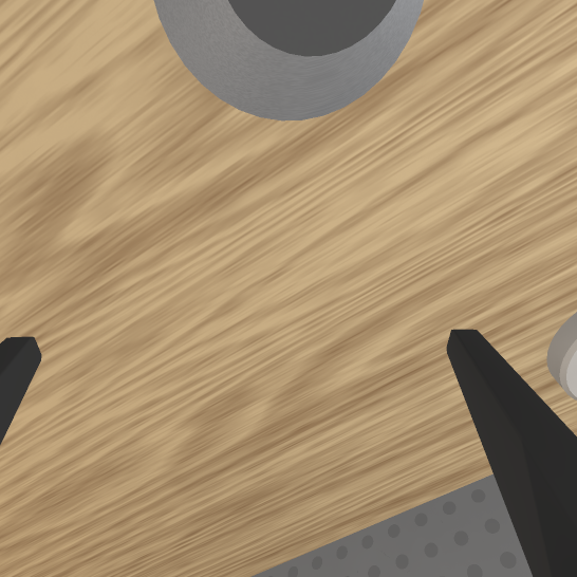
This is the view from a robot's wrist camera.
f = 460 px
Q1. I want to know how far the spot at (216, 384) is from the camera. [mm]
A1. 338

Q2. Camera-wise, the spot at (285, 452) or the spot at (351, 52), which is closer?
A2. spot at (351, 52)

Q3. Measure the straight-line distance from the spot at (285, 452) to the spot at (223, 372). [mm]
A3. 100

Q4. how far between the spot at (216, 384) and the spot at (351, 52)
[mm]
A4. 274

Q5. How far is the spot at (363, 32) from the spot at (328, 528)? [mm]
A5. 455

Q6. Determine whether the spot at (328, 528) or the spot at (363, 32) is closer to the camera.
A6. spot at (363, 32)

